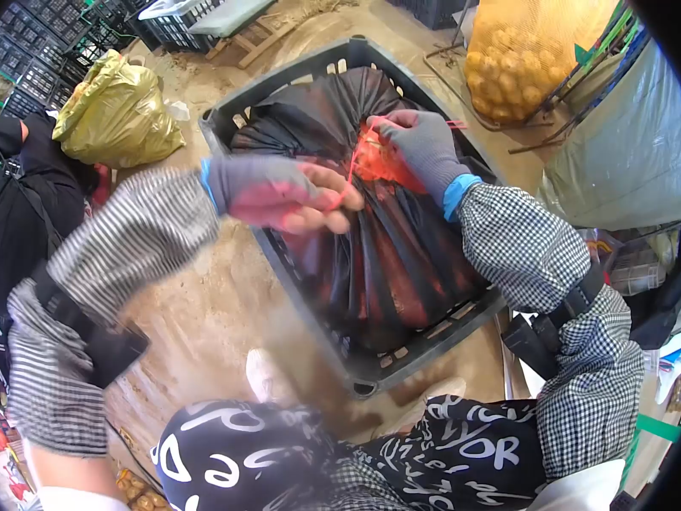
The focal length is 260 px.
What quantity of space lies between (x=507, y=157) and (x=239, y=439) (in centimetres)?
86.1

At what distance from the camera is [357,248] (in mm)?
305

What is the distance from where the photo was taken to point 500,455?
15.6cm

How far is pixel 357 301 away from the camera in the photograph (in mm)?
315

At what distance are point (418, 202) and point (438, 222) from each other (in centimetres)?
3.5

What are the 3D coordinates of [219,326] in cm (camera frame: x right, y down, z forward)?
(-30.2, 17.8, 59.2)

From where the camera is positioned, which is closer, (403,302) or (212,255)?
(403,302)

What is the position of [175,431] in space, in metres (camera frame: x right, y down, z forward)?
(-0.122, 0.133, 0.134)

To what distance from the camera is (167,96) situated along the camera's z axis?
73.7 centimetres

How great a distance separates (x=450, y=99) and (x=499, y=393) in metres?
0.848

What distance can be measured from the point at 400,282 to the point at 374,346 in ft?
0.328

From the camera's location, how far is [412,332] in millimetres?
333

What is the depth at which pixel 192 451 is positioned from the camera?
12.1 cm

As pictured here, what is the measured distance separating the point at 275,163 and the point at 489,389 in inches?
27.49

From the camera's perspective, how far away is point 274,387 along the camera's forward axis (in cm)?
50.7

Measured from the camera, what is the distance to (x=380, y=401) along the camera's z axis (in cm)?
55.0

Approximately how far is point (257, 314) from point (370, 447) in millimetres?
392

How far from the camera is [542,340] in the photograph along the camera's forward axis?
17.4 cm

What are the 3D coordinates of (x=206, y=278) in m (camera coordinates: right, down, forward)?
(-0.340, 0.059, 0.607)
